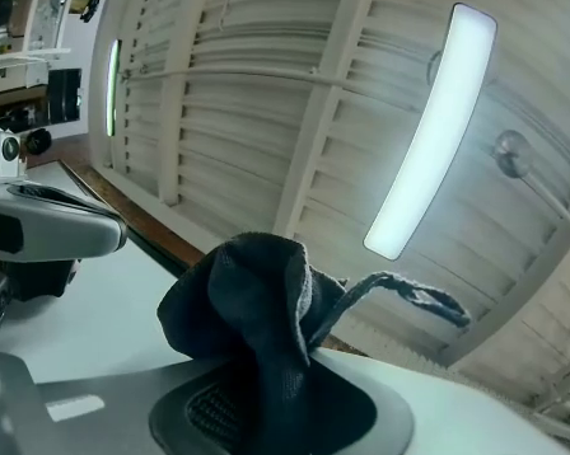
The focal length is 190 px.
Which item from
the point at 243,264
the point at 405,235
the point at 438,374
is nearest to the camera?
the point at 243,264

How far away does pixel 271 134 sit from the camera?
1.243m

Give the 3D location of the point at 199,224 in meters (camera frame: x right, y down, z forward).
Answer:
(-0.828, -0.044, 1.782)

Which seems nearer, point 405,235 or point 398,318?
point 405,235

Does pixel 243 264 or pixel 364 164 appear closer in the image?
pixel 243 264

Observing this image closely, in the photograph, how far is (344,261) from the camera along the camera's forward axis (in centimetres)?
124.0

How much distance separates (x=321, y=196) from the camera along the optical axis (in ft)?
3.894

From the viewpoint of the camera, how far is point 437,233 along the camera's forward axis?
91.2cm

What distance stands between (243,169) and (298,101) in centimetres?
61.8

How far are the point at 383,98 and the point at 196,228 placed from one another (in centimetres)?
164.8

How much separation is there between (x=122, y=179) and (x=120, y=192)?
1.471ft

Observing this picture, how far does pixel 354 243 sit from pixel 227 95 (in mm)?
1402

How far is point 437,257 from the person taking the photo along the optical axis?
0.939 m

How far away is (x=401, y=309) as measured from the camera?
3.697ft

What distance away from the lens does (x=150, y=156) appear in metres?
2.005

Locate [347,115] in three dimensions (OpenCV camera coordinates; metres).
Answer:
(0.337, -0.623, 0.970)

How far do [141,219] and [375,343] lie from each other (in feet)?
7.266

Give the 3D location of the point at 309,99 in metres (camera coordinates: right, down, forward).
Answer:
(0.121, -0.648, 0.896)

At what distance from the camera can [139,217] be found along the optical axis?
1529mm

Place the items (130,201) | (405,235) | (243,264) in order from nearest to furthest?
1. (243,264)
2. (405,235)
3. (130,201)

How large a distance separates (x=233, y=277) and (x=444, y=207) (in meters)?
1.175

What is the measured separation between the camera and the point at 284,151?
124.0 centimetres

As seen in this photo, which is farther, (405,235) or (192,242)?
(192,242)
